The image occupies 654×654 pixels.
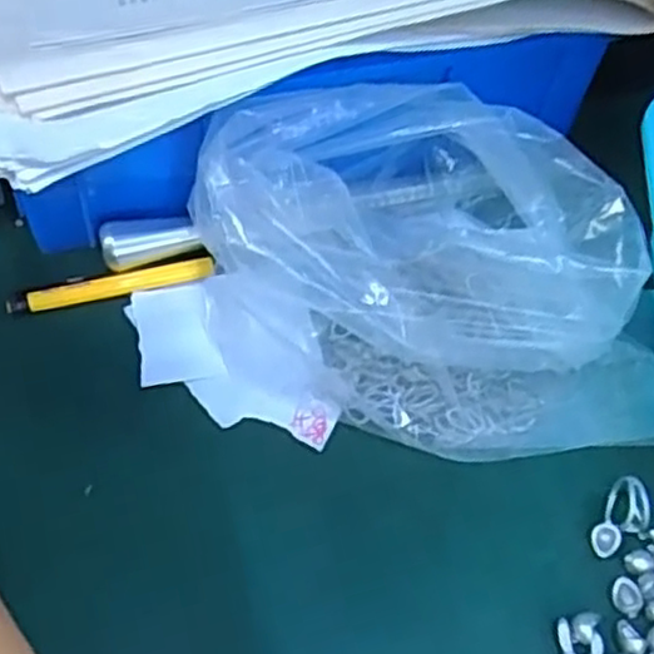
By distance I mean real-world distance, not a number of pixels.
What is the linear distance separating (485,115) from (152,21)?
0.442 feet

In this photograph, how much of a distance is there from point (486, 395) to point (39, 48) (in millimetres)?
216

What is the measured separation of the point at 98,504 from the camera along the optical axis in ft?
1.030

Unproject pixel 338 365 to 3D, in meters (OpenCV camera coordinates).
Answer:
(0.005, 0.016, 0.350)

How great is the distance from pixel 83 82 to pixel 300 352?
0.436 ft

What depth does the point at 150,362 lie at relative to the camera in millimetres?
351

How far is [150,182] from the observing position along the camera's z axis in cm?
39.6

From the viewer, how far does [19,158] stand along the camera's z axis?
0.938ft

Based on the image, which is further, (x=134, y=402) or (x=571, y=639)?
(x=134, y=402)

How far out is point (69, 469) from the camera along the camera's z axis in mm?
321

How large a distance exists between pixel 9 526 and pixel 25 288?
0.367ft

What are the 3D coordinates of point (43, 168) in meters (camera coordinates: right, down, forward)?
(-0.097, -0.054, 0.287)

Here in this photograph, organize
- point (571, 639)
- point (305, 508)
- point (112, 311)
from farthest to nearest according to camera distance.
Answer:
point (112, 311)
point (305, 508)
point (571, 639)

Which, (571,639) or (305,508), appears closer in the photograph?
(571,639)

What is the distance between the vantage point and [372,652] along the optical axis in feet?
0.962

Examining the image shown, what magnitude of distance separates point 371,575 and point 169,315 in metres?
0.142

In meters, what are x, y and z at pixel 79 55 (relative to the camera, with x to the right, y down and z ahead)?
(-0.087, -0.095, 0.295)

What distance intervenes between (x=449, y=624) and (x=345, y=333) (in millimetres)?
120

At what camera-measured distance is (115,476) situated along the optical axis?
0.322 metres

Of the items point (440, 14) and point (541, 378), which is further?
point (541, 378)

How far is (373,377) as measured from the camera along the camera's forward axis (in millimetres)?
350

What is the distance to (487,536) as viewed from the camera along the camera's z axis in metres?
0.323

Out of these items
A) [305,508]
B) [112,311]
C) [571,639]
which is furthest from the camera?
[112,311]
